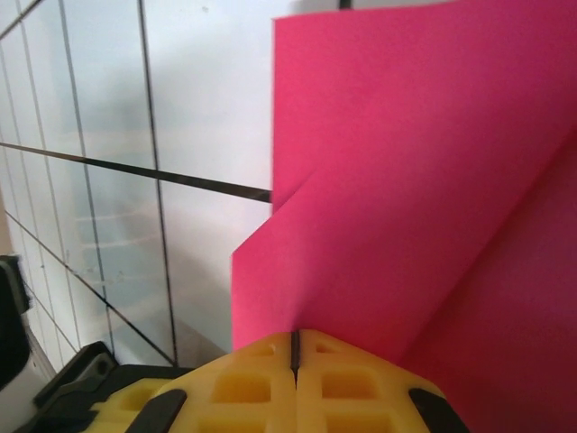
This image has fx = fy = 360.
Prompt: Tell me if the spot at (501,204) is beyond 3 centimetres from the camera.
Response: yes

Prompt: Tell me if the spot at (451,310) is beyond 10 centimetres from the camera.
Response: no

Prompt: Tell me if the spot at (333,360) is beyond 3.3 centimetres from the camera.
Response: yes

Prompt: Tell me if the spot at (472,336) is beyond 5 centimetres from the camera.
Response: yes

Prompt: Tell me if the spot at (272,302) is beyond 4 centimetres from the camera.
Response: yes

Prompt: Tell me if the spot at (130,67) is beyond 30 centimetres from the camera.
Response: no

